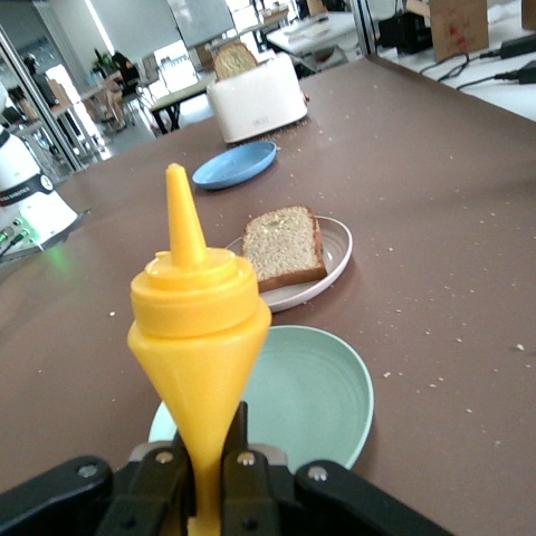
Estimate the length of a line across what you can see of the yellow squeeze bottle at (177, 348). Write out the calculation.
Actual size: about 3.7 cm
Opposite edges: (129, 337), (253, 366)
Apparent size = sqrt((253 - 129)^2 + (366 - 337)^2) = 127 px
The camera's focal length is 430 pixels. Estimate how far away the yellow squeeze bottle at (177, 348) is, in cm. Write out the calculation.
Distance from the camera = focal length * actual size / apparent size = 430 * 3.7 / 127 = 12.5 cm
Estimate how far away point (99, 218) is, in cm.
106.4
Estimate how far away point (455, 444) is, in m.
0.30
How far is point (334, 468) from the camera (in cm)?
11.0
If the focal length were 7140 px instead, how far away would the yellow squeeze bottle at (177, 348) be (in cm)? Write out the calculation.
Distance from the camera = focal length * actual size / apparent size = 7140 * 3.7 / 127 = 208.0 cm
